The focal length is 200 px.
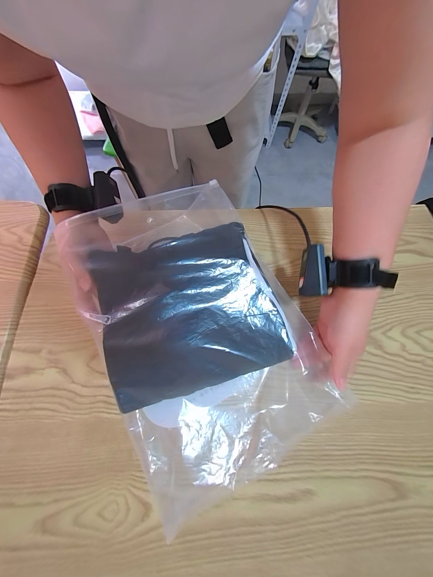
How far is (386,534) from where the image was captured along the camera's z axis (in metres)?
0.272

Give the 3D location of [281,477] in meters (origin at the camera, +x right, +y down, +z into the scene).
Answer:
(0.090, 0.262, 0.282)

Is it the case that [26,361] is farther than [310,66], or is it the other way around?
[310,66]

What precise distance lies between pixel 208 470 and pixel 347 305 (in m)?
0.261

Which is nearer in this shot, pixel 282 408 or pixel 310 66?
pixel 282 408

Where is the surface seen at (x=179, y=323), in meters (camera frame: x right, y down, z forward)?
(-0.048, 0.045, 0.266)

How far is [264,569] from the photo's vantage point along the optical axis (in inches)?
10.10

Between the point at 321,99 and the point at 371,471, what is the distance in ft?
6.934

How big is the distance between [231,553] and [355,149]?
0.515m

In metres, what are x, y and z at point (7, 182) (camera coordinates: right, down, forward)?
(-1.349, -0.684, 1.311)

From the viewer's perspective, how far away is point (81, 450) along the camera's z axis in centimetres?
28.1

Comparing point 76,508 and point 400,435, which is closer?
point 76,508

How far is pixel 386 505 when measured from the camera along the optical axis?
0.910 feet

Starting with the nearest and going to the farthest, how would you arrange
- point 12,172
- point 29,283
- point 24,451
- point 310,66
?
point 24,451 → point 29,283 → point 310,66 → point 12,172

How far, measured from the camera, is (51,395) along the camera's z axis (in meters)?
0.298

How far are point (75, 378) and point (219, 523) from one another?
28.1 cm

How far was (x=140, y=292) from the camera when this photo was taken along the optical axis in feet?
0.929

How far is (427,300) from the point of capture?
0.356 metres

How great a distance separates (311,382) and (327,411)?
0.046 meters

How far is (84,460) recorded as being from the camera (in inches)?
10.93

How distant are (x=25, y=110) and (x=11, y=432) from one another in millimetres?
432

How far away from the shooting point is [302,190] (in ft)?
4.538

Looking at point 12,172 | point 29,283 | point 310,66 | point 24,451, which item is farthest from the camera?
point 12,172
